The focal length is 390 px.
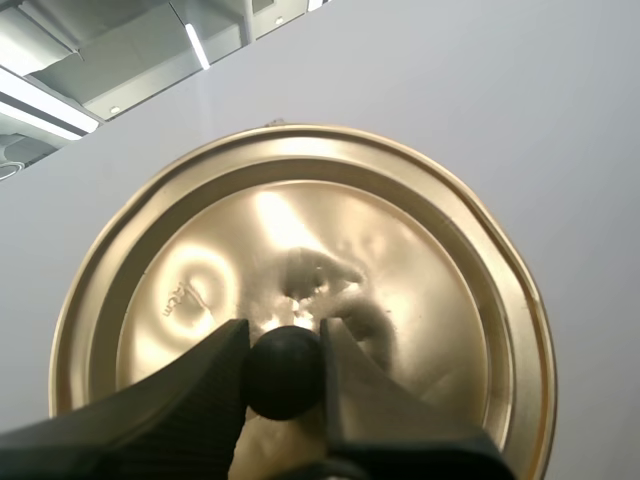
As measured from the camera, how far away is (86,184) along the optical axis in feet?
1.10

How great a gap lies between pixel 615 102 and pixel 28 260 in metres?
0.55

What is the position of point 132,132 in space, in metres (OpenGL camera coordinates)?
(-0.172, 0.093, -0.341)

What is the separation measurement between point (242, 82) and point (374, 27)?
13.2 centimetres

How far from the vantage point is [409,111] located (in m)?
0.35

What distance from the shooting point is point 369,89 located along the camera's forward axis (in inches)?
13.86

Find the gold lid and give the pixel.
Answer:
[401,260]

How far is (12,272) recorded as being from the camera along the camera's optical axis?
32.5 centimetres

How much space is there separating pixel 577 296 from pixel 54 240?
467 mm

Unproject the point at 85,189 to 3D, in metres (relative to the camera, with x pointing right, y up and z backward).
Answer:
(-0.210, 0.042, -0.335)

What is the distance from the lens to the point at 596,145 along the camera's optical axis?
1.202 ft

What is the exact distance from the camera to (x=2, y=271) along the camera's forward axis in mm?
325

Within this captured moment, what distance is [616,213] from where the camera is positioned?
369 millimetres

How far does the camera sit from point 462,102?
1.171 feet

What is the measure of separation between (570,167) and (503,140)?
0.231 feet
